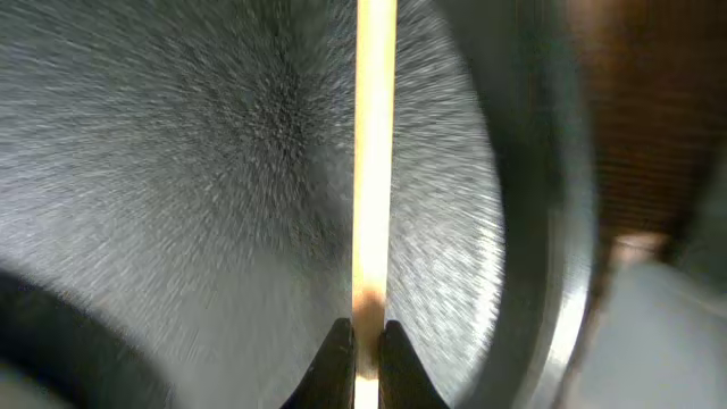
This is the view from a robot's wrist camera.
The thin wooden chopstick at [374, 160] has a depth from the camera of 7.8 cm.
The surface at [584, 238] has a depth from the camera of 11.7 cm.
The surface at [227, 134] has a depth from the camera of 9.3 cm.
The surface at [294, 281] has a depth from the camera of 11.5 cm.
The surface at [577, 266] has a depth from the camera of 11.9 cm.
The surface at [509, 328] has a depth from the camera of 12.8 cm.
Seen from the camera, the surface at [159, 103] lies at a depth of 8.8 cm.
